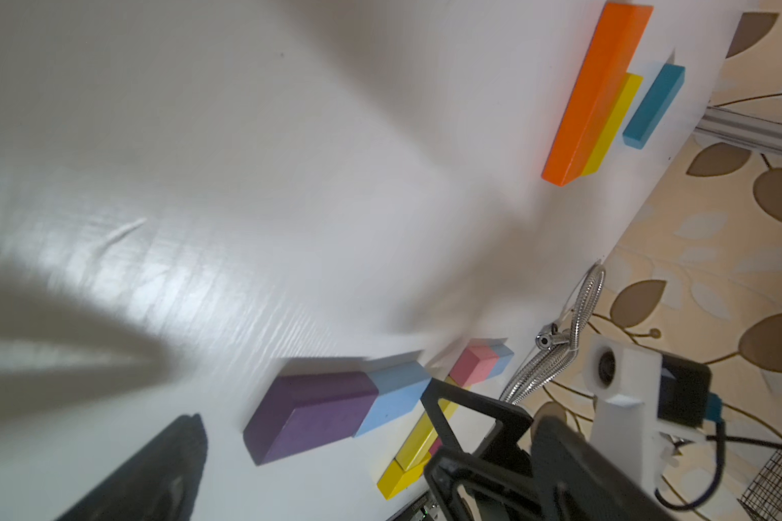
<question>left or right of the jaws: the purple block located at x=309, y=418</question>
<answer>left</answer>
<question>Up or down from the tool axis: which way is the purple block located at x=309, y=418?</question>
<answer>down</answer>
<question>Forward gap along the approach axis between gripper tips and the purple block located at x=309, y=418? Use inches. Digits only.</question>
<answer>1.2</answer>
